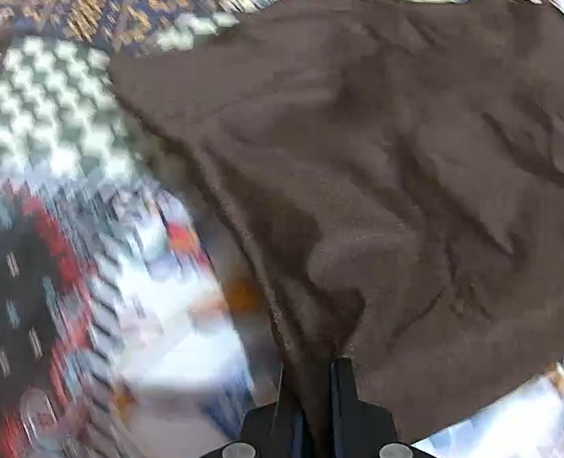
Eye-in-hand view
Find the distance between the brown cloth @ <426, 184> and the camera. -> 15.4 cm.
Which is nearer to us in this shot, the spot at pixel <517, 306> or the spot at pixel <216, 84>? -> That's the spot at pixel <517, 306>.
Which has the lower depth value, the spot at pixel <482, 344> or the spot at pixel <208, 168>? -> The closer one is the spot at pixel <482, 344>.
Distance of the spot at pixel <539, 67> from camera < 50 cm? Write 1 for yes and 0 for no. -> 1
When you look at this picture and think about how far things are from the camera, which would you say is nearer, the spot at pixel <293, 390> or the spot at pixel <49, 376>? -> the spot at pixel <293, 390>
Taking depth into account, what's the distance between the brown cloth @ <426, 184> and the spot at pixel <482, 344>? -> Straight line: 6.4 cm.
